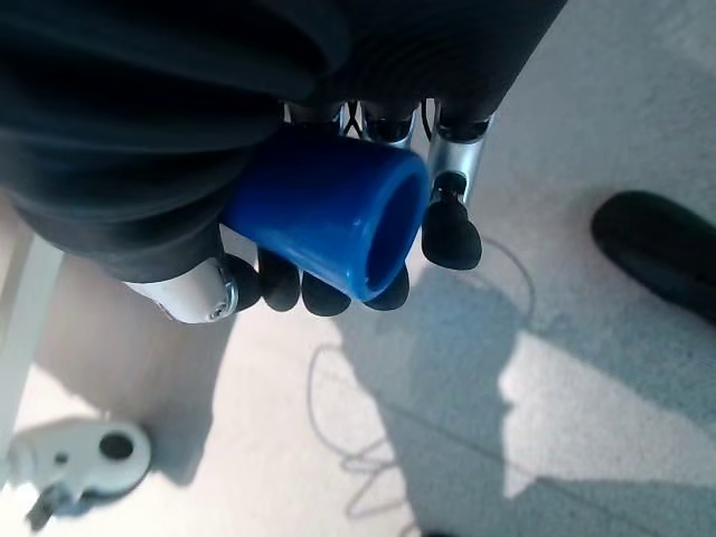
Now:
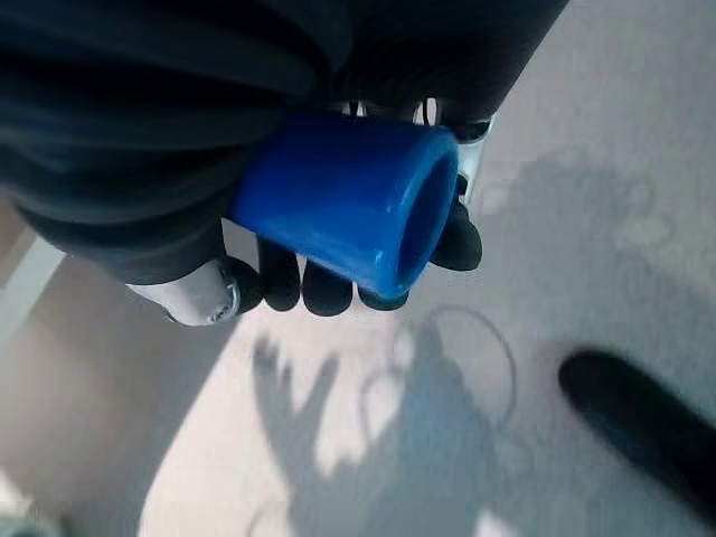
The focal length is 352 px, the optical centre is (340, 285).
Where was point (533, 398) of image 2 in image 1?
[564, 250]
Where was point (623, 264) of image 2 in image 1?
[658, 98]
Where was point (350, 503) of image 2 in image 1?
[392, 369]
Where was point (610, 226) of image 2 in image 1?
[643, 59]
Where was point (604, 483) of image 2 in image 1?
[638, 319]
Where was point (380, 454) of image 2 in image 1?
[416, 324]
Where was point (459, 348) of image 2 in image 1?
[487, 213]
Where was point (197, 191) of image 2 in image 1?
on the gripper
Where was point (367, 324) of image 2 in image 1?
hidden
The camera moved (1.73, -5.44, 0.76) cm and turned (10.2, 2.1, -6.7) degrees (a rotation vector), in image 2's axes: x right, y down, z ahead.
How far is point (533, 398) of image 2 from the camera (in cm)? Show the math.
In image 1: (564, 250)
Lens distortion: small
With the camera's turn undone = (564, 250) rotated by (-10.2, -2.1, 6.7) degrees = (546, 338)
Parallax in y = 338 - 398 = -60 px
Pixels from centre = 338 - 285 = 53 px
Depth = (focal length * move down - pixels from centre * move ahead) / parallax = (352 * (-5.44) - 53 * 0.76) / (-60) = (-1914.88 - 40.28) / (-60) = -1955.16 / (-60) = 32.6 cm
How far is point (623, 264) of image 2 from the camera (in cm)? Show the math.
In image 1: (658, 98)
Lens distortion: small
With the camera's turn undone = (658, 98) rotated by (-10.2, -2.1, 6.7) degrees = (631, 209)
Parallax in y = 209 - 264 = -55 px
Pixels from centre = 209 - 285 = -76 px
Depth = (focal length * move down - pixels from centre * move ahead) / parallax = (352 * (-5.44) - (-76) * 0.76) / (-55) = (-1914.88 - (-57.76)) / (-55) = -1857.12 / (-55) = 33.8 cm
